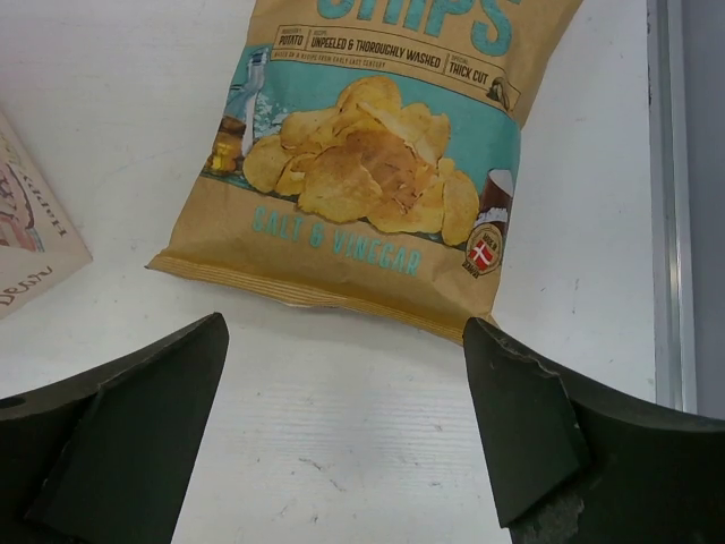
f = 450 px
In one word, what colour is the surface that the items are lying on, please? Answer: White
Along the viewing direction, how far away is the surface at <545, 198>? Answer: Somewhere near 12.0 inches.
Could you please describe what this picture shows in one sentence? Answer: A brown and teal bag of salt and vinegar chips lies on a scuffed white surface, with dark gripper fingers at the bottom and part of another printed item at the left edge.
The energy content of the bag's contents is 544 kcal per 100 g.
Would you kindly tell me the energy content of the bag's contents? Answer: 544 kcal per 100 g
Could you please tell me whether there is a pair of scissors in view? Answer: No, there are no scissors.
